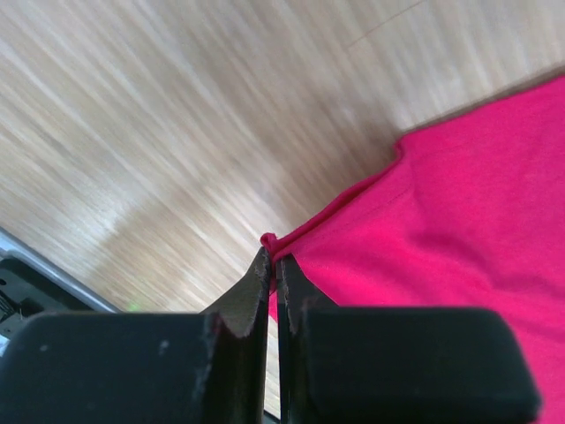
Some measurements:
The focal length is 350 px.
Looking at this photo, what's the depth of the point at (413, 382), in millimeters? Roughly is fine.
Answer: 30
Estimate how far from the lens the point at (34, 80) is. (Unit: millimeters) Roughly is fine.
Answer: 169
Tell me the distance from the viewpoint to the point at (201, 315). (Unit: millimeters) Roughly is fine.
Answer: 34
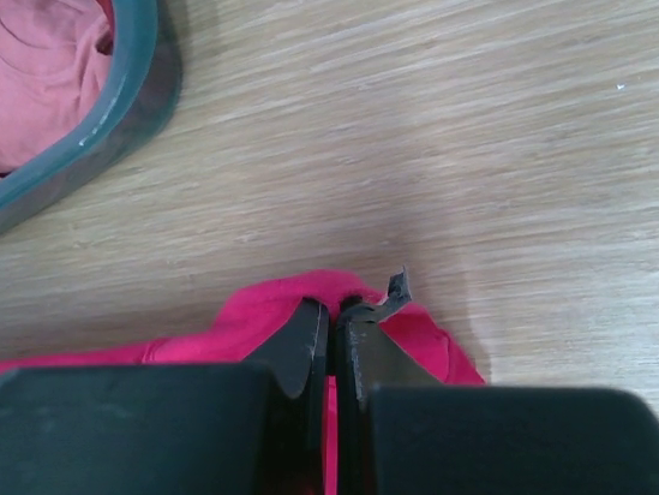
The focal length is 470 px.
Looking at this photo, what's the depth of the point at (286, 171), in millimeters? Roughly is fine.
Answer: 326
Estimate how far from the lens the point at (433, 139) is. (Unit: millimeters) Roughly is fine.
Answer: 290
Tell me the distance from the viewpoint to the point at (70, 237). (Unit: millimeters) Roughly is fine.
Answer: 398
